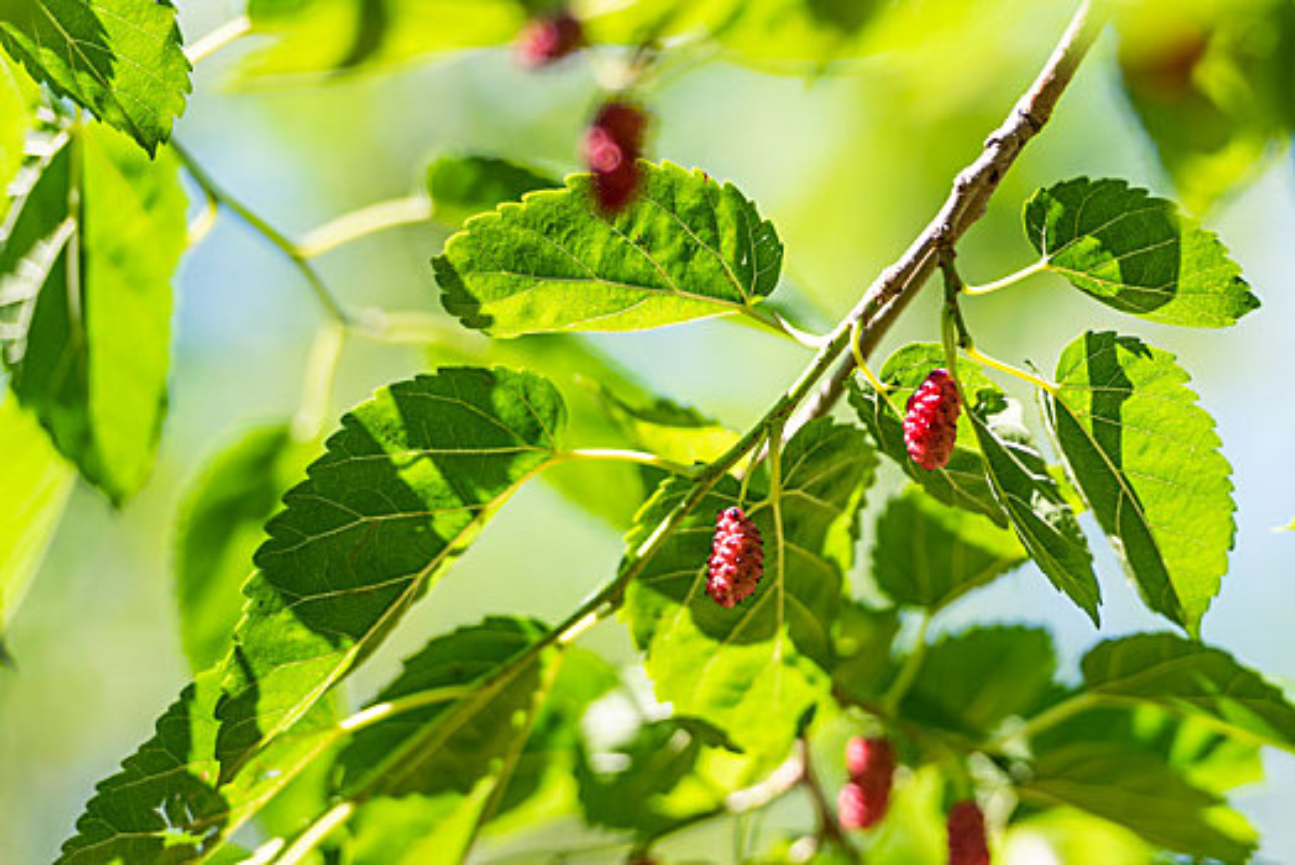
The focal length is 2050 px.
Input: Distance of the leaf petiole at <631, 458> from the lens?
Output: 32.0 cm.
Input: Depth to the red mulberry at <616, 154>, please.
Output: 35.0 cm.
Input: Distance, the green leaf at <374, 532> to the red mulberry at <616, 154>?
Output: 8.5 cm.
Input: Depth check: which is nearer the camera, the surface at <132, 245> or the green leaf at <374, 532>?
Output: The green leaf at <374, 532>.
Input: Can you tell how far the surface at <297, 446> is from the camera?
Output: 44.9 cm.
